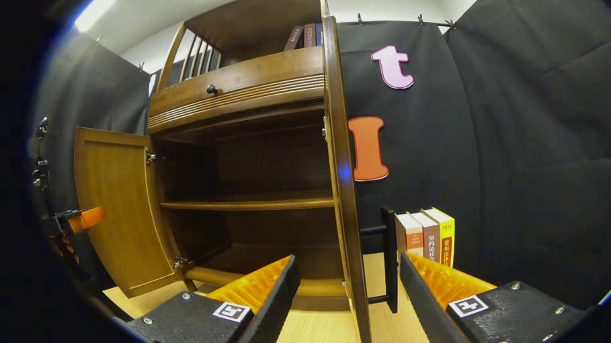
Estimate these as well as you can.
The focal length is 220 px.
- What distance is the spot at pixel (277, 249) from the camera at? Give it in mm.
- About 787 mm.
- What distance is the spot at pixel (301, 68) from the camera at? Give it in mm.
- About 429 mm.
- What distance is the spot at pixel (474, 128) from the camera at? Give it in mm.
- About 804 mm.
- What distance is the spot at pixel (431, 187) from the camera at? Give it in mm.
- About 866 mm.
